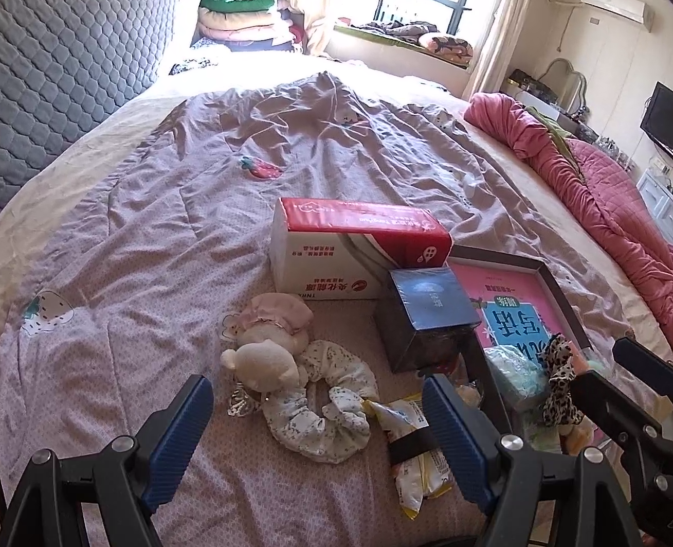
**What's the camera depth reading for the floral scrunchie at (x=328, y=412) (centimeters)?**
Depth: 22.8 cm.

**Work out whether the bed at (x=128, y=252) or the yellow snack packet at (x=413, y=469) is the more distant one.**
The bed is farther.

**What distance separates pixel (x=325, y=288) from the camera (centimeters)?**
The camera is 31.4 cm from pixel (x=325, y=288).

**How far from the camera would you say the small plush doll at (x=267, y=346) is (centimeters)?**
Around 22.6 cm.

